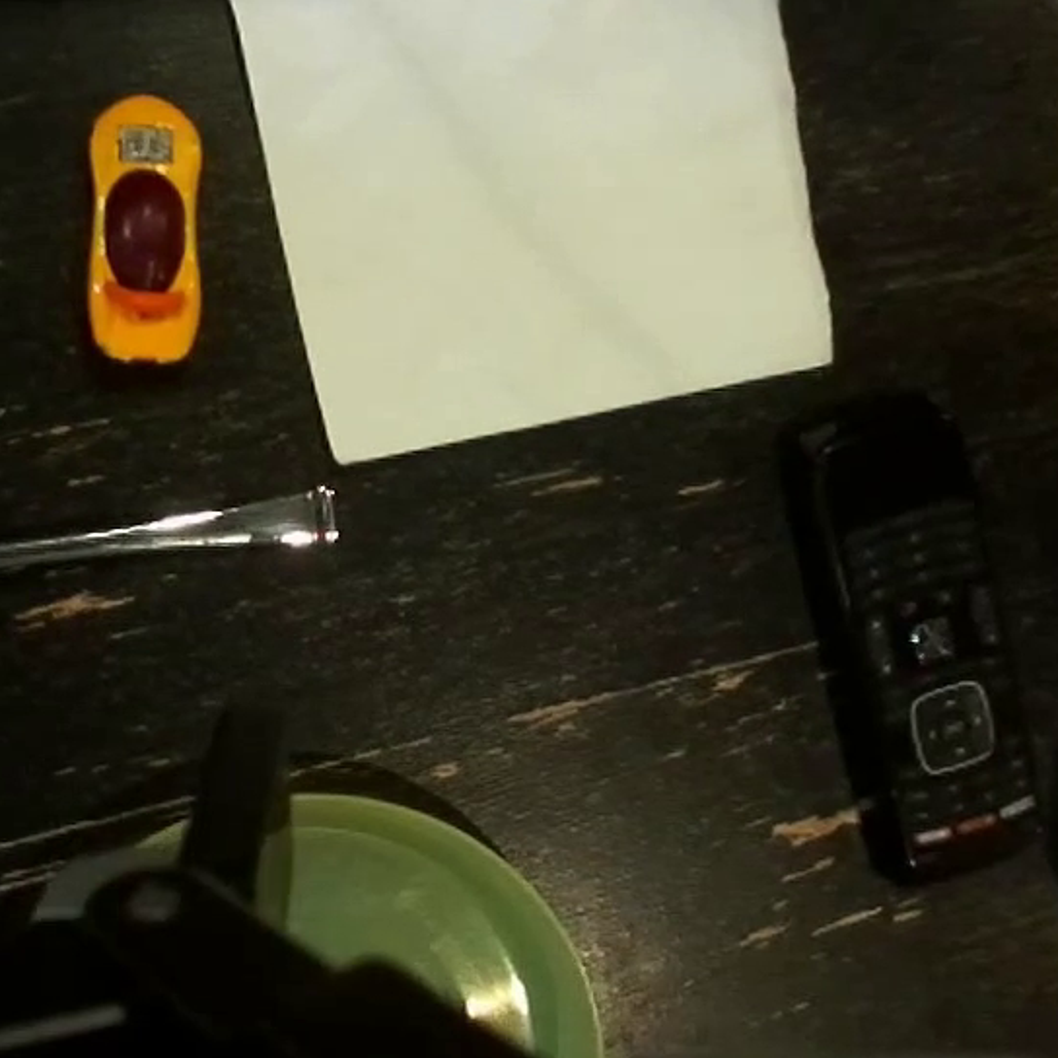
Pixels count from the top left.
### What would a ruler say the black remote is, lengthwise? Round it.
~15cm

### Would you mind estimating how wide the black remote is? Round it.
~6cm

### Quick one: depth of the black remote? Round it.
~44cm

